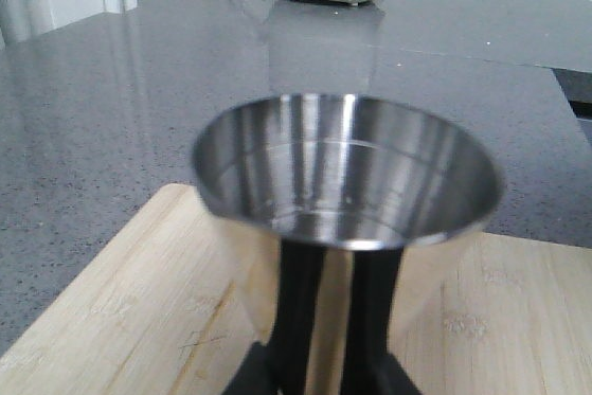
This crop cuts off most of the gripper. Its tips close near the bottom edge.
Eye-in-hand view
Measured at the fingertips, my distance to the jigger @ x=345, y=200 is 4.1 centimeters.
